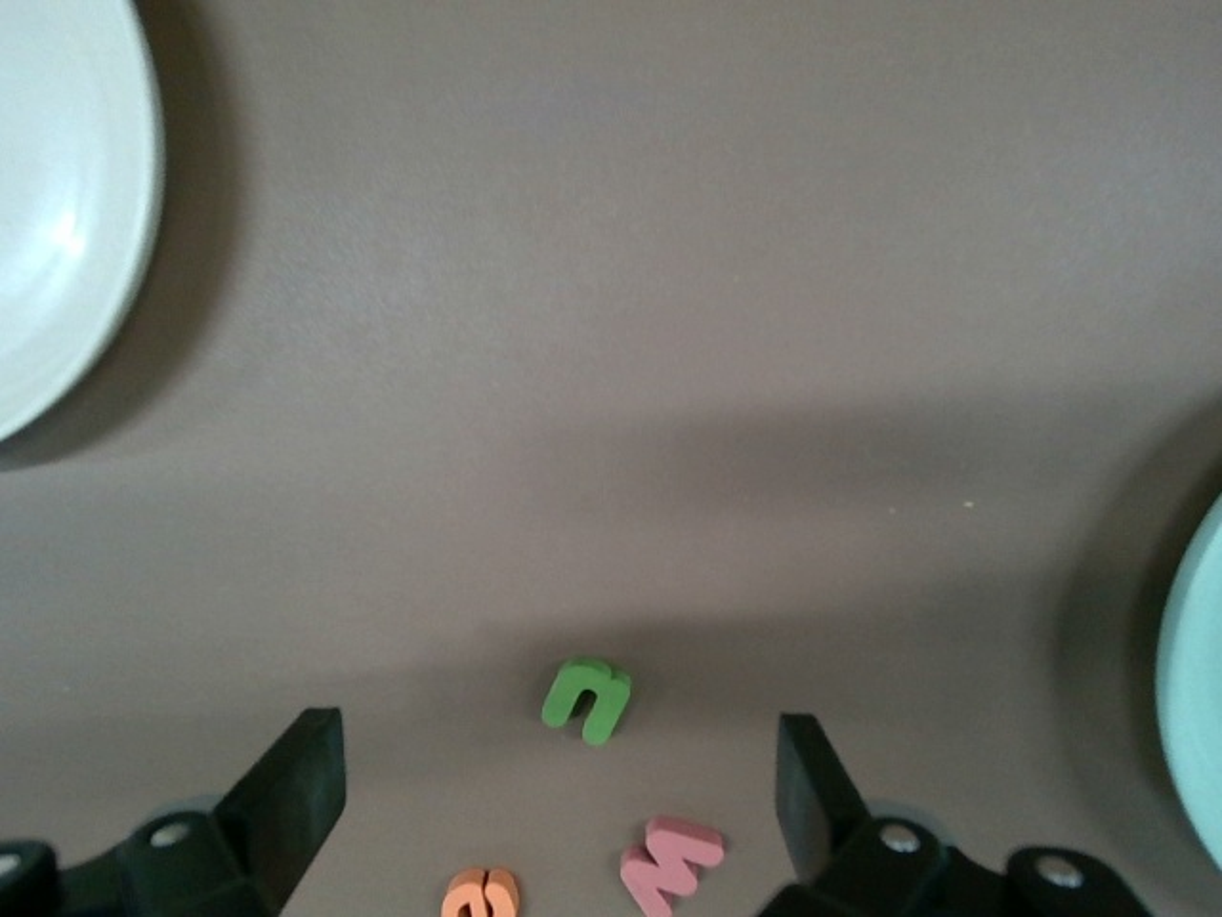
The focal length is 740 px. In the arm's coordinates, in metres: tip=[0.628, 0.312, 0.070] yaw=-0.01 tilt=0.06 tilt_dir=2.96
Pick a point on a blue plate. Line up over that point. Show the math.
Blue plate: pixel (1190, 640)
Going straight down, the gripper lands at: (593, 621)
Offset right in the picture ≈ 0.169 m
Offset up in the picture ≈ 0.004 m
Picture right, in the arm's axes = (cos(yaw), sin(yaw)) = (cos(-0.01), sin(-0.01)) = (1.000, -0.010)
Picture up, in the arm's axes = (-sin(yaw), cos(yaw)) = (0.010, 1.000)
Move = offset right · picture right + offset up · picture up = 0.169 · (1.000, -0.010) + 0.004 · (0.010, 1.000) = (0.169, 0.002) m
Target = tip + move = (0.628, 0.312) + (0.169, 0.002) = (0.797, 0.314) m
Length of the move = √(0.169² + 0.002²) = 0.169 m
Lined up to begin with (within 0.02 m)? 0.169 ≥ 0.02, so no
